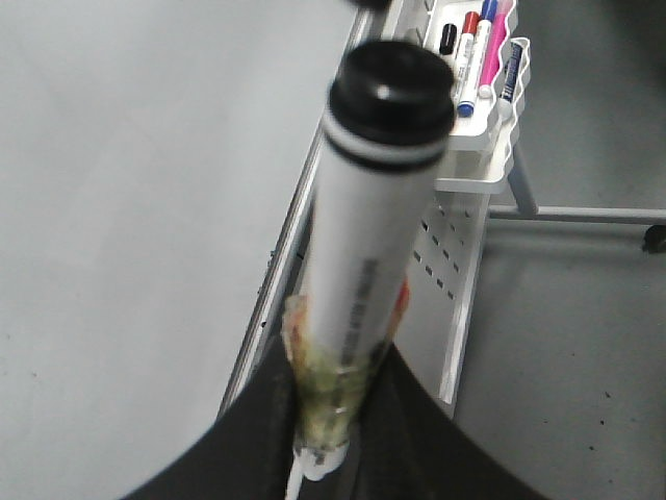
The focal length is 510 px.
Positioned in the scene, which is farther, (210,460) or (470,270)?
(470,270)

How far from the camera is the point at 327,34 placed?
0.384 meters

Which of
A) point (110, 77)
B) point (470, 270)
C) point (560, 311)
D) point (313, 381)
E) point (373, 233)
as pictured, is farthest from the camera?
point (560, 311)

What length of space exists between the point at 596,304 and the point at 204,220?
0.980m

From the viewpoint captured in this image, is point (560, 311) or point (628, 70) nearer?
point (560, 311)

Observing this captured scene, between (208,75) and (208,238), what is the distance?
0.089m

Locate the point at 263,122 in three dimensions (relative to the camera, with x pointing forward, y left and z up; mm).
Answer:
(324, 44, 68)

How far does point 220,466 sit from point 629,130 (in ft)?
4.358

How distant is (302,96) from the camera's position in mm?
360

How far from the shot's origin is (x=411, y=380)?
9.3 cm

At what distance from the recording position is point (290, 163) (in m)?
0.351

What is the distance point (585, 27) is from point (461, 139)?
1.106 m

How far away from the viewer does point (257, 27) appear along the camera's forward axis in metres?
0.315

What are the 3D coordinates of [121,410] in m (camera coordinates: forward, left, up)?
(0.246, 0.101, -0.086)

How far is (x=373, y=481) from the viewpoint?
0.304 ft

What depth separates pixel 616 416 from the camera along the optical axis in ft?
3.068

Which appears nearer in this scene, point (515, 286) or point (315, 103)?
point (315, 103)

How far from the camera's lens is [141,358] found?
0.253m

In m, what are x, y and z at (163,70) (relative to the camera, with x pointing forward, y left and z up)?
(0.257, 0.084, 0.079)

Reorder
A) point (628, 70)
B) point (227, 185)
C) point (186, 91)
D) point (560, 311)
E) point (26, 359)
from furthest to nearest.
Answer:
point (628, 70)
point (560, 311)
point (227, 185)
point (186, 91)
point (26, 359)

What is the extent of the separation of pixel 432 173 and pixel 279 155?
288mm

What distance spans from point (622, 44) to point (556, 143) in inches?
12.36

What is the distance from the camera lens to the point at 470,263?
0.728m
